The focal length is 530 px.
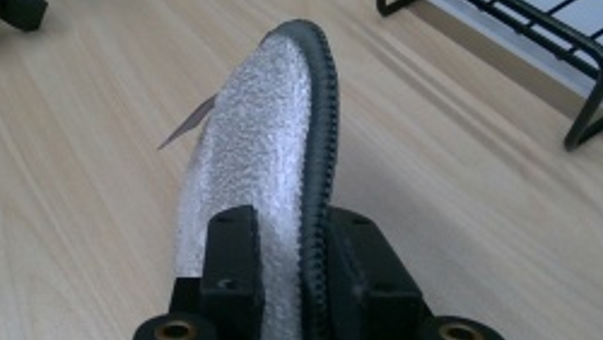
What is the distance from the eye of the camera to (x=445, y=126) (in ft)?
0.724

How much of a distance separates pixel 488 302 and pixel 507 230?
0.095 feet

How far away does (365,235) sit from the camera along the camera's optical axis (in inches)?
3.64

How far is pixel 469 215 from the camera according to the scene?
196 mm

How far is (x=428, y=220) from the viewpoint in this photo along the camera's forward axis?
0.642 feet

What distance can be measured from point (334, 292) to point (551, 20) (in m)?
0.138

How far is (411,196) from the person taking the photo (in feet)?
0.663

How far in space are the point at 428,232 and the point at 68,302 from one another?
135 mm

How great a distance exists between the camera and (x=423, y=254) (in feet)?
0.617

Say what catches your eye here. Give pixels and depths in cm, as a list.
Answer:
- insole [268,112]: 12.8 cm
- rack [568,3]: 25.0 cm

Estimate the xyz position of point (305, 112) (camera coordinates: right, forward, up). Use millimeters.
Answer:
(0, 114, 12)

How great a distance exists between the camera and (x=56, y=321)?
18.0 cm

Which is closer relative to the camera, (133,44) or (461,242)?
(461,242)

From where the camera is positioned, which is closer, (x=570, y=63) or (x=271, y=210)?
(x=271, y=210)

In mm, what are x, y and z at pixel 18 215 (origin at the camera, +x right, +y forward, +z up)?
(-121, 210, -19)

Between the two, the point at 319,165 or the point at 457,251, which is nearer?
the point at 319,165

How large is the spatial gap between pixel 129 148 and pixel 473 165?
142 millimetres

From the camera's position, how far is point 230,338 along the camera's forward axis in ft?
0.240
